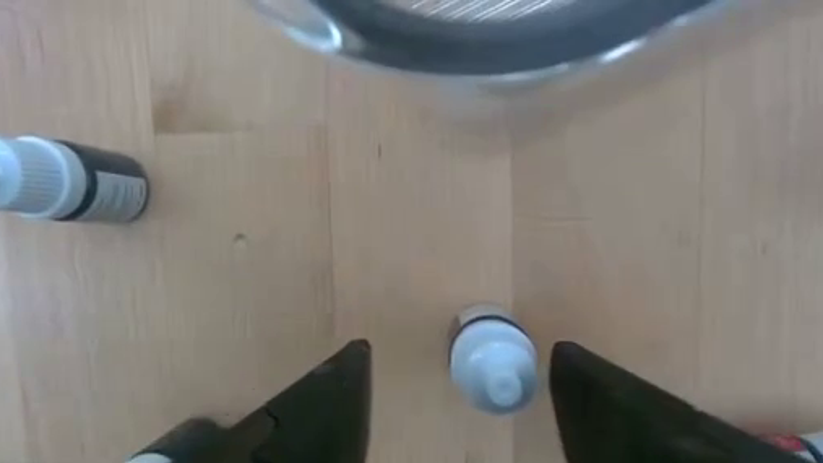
Query: Determine the physical width of the upright white-capped bottle seen at column 494, row 361.
Result: 1.7 cm
Query: distance between the upright white-capped bottle seen at column 494, row 361 and the dark bottle seen at column 46, row 179?
Result: 10.0 cm
Query: Camera-to-upright white-capped bottle seen at column 494, row 361 range?
Result: 10.1 cm
